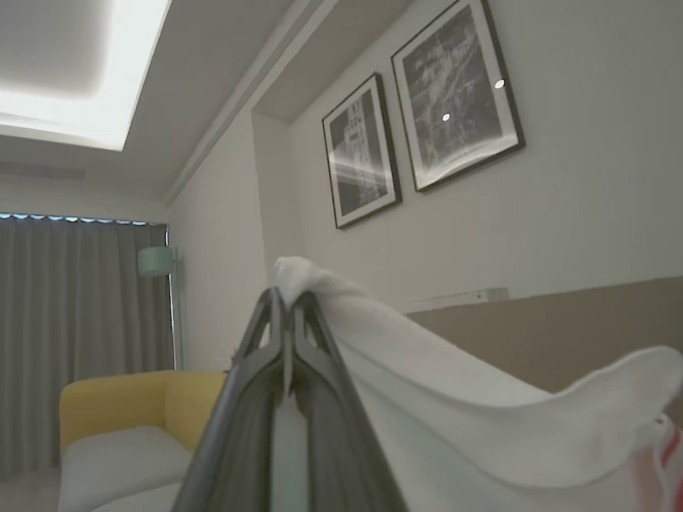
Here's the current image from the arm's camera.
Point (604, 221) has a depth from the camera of 112 cm.
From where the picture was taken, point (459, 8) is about 144 cm away.
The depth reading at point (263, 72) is 200 cm.
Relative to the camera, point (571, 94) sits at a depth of 119 cm.
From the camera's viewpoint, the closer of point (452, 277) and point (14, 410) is point (452, 277).
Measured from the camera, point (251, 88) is 210 cm away.
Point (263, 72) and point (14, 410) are 301 cm apart.
